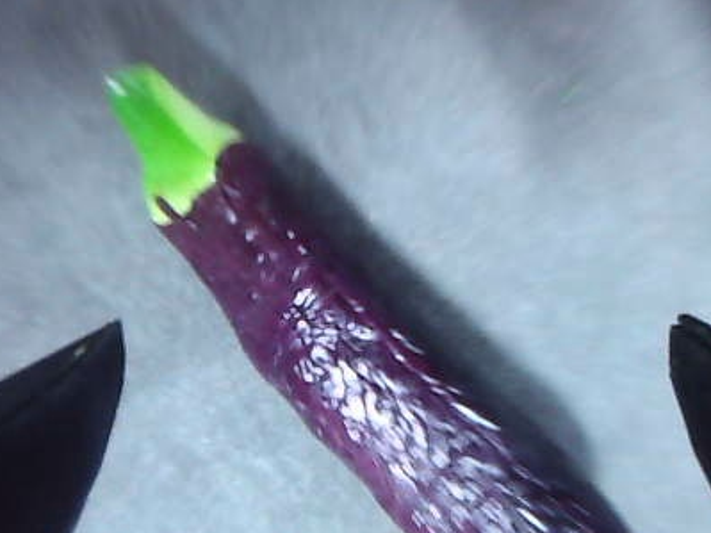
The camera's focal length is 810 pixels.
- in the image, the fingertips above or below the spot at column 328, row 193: below
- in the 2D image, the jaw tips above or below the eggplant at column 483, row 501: above
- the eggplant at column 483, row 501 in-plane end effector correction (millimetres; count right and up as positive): (+20, -65)
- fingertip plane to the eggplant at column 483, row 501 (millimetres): 37
